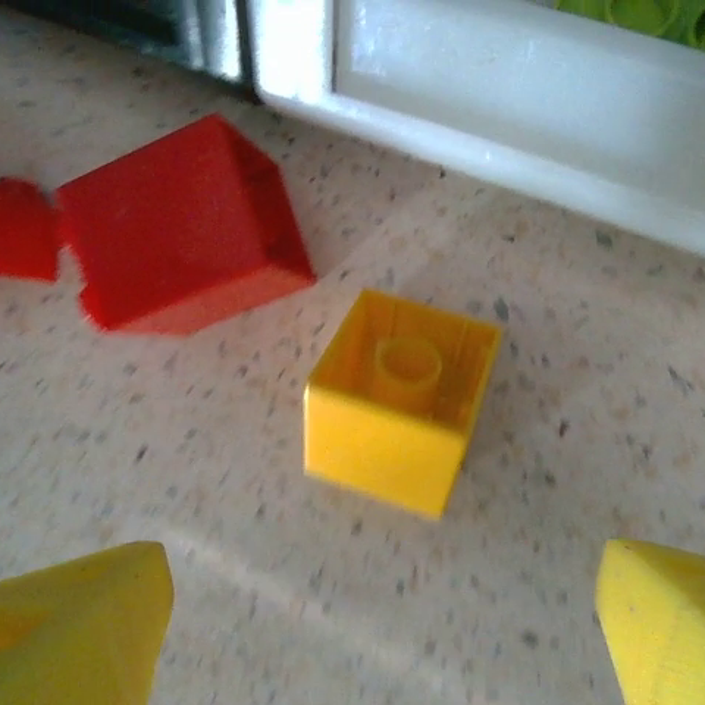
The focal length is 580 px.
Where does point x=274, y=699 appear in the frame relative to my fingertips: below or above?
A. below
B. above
A
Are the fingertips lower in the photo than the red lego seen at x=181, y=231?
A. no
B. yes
B
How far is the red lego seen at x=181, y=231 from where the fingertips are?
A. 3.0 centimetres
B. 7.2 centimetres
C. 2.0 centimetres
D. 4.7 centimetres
B
